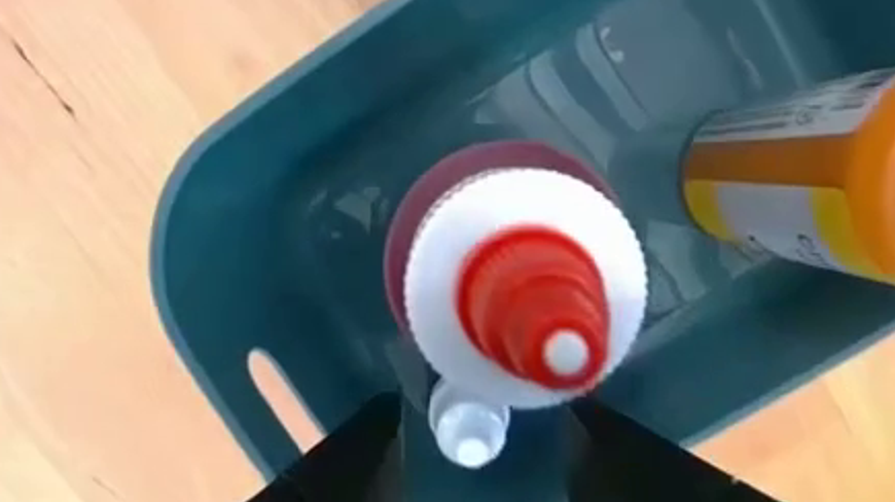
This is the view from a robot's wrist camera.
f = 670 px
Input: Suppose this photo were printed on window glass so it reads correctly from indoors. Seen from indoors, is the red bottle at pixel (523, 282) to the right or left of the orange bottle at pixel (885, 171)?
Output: Left
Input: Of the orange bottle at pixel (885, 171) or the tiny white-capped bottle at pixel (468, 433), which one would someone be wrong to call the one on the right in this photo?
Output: The tiny white-capped bottle
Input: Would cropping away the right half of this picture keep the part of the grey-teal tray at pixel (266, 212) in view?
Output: Yes
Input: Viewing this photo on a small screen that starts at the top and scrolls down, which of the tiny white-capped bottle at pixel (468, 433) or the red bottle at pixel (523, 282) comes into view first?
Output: The red bottle
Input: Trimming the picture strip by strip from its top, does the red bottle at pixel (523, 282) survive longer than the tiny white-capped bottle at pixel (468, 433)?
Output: No
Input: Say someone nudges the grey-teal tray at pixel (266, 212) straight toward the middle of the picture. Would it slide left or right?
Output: Right
